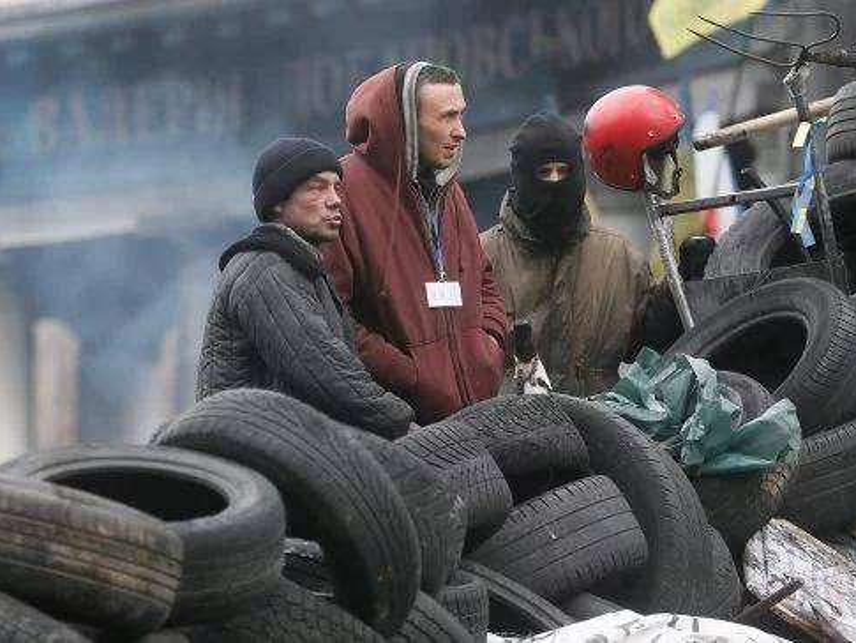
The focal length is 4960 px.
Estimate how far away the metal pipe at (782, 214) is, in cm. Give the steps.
Endpoints: (741, 167), (811, 257)
Physical size: about 45.2 cm
Size in the image = sqrt((811 - 741)^2 + (257 - 167)^2) = 114 px
Depth = focal length * physical size / size in the image = 4960 * 45.2 / 114 = 1966.6 cm
